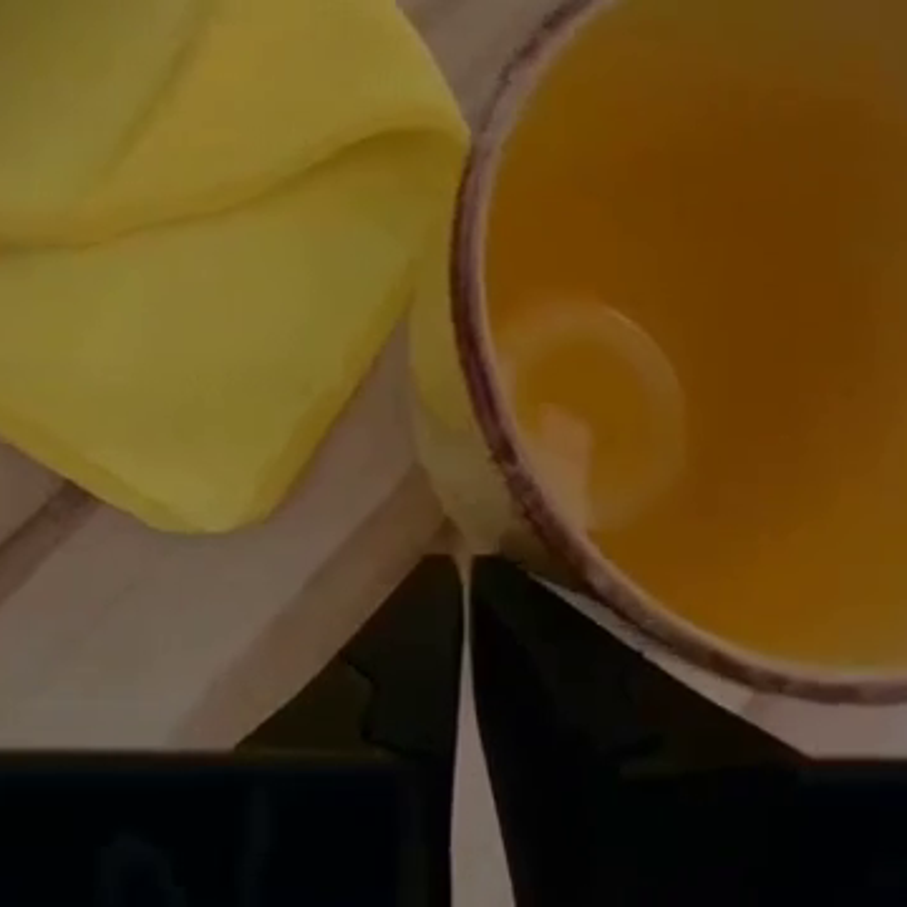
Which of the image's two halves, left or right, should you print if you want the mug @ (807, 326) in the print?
right
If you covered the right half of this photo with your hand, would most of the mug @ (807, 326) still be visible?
no
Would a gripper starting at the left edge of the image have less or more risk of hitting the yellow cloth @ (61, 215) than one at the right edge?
more
